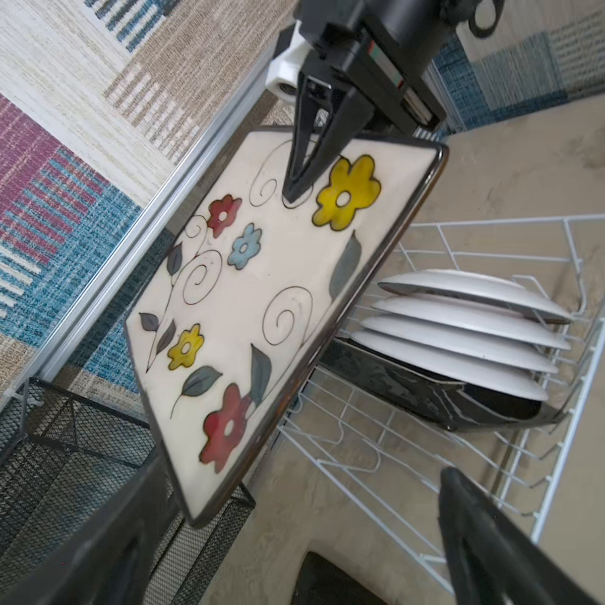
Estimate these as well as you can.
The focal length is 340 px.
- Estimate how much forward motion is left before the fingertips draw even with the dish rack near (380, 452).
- Approx. 259 millimetres.
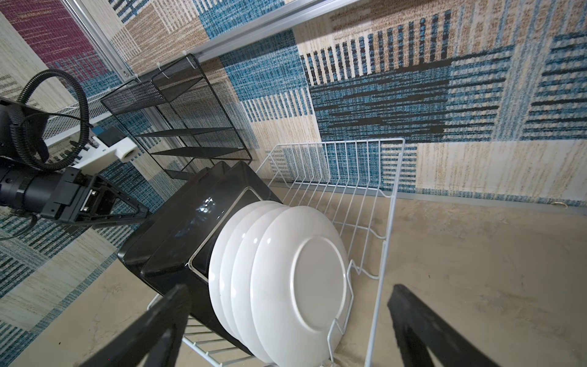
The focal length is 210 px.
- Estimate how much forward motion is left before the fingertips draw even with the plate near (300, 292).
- Approx. 112 millimetres.
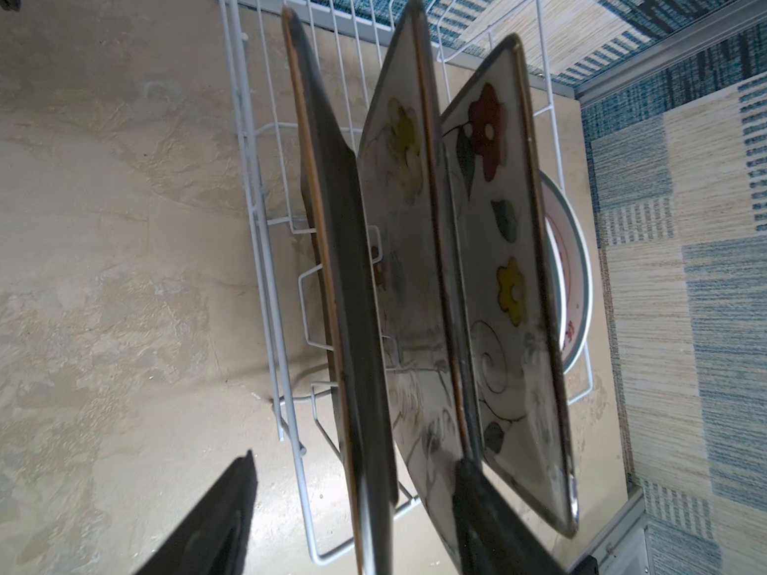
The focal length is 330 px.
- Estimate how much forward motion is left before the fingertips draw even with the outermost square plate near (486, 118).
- Approx. 126 millimetres.
